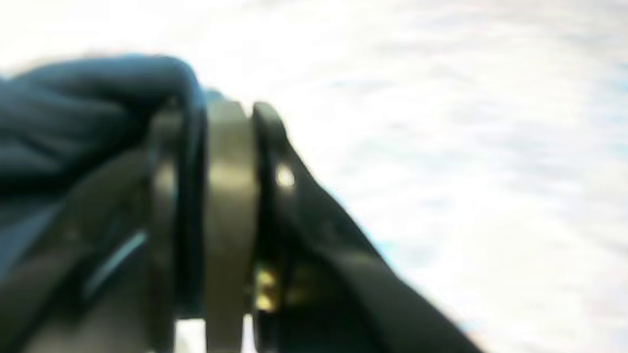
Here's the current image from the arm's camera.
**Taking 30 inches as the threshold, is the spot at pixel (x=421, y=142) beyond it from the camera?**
no

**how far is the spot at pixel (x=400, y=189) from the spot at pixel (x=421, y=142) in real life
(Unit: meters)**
Around 0.043 meters.

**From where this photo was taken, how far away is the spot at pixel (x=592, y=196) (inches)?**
17.1 inches, roughly.

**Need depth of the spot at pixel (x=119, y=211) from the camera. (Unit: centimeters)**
Estimated at 8.7 centimeters.

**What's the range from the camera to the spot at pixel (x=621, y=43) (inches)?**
Looks like 21.1 inches.

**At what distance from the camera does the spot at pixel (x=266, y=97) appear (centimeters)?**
Maybe 38.9 centimeters.

